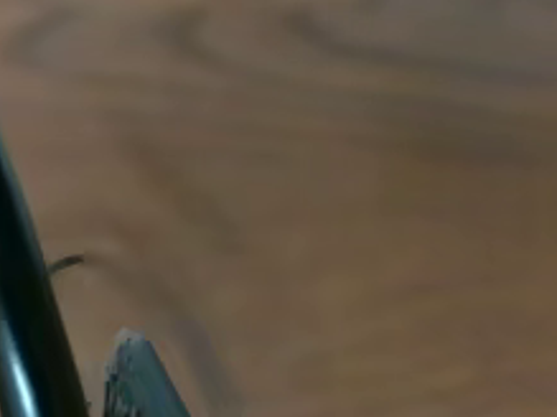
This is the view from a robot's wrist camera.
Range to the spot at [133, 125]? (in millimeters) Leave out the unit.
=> 464
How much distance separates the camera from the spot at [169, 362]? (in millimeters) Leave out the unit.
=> 433
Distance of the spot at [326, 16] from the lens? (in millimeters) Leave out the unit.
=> 505
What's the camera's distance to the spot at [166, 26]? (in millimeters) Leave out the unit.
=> 485
